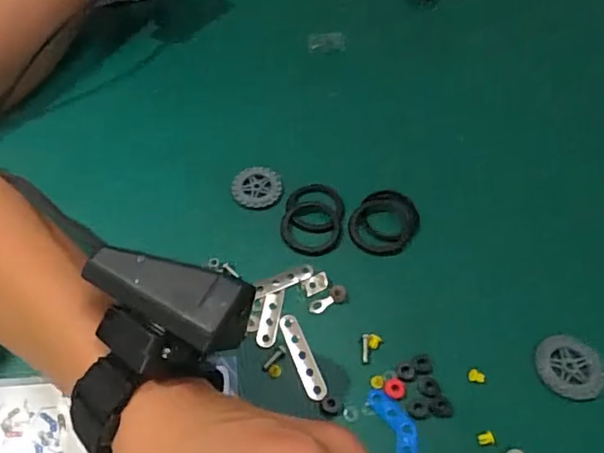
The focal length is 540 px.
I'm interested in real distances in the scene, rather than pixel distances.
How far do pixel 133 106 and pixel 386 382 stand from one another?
0.294m

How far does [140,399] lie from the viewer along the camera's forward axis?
0.212 metres

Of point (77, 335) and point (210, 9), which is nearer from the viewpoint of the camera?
point (77, 335)

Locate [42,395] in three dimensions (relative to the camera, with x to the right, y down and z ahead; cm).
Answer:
(-14.0, 9.0, 28.5)

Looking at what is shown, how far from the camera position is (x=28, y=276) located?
24.8 cm

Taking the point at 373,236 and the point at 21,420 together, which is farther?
the point at 373,236

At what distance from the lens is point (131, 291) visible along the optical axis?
0.719ft

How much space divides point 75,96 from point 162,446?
313 mm

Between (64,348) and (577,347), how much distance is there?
0.264m

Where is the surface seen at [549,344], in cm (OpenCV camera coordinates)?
(13.5, 6.4, 31.4)

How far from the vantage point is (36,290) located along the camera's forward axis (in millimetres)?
244

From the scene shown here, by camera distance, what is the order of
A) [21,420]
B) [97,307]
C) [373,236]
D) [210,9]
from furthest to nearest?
[210,9], [373,236], [21,420], [97,307]

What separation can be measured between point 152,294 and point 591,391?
0.769 feet

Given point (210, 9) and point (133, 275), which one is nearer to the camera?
point (133, 275)

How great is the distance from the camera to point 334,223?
35.4 centimetres

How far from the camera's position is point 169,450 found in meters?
0.193

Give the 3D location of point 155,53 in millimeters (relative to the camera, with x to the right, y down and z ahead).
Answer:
(-125, -148, 442)

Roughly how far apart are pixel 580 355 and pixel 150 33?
39.2cm

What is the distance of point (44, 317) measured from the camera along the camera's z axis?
0.777ft

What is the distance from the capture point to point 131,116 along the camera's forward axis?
1.416ft

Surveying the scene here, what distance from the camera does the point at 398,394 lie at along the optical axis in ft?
0.963

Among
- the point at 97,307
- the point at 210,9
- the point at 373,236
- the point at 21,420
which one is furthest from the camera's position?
the point at 210,9

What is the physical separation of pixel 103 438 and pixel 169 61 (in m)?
0.324
